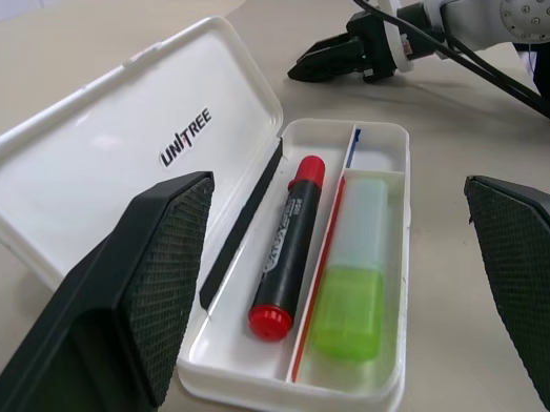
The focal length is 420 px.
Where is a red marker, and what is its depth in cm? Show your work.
Pixel: (289, 245)
Opposite edges: (272, 244), (307, 252)
Span in the image = √((307 − 272)² + (252 − 244)²) = 36 px
Real span ≈ 1.8 cm
Distance = focal length × real span ÷ span in the image = 420 × 1.8 ÷ 36 = 21.0 cm
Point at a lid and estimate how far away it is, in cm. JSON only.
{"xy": [135, 148], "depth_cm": 17.7}
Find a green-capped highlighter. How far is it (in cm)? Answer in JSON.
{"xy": [353, 286], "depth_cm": 18.6}
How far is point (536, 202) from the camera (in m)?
0.076
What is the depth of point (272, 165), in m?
0.273
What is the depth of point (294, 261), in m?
0.199
